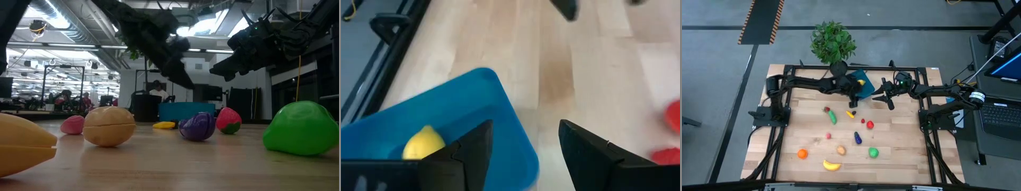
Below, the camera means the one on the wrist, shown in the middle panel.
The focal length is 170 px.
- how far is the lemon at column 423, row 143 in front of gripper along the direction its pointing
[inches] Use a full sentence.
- In the pointing direction, the distance still to close between the jaws and the lemon at column 423, row 143 is 2.2 in.
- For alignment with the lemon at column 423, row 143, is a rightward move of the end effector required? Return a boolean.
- False
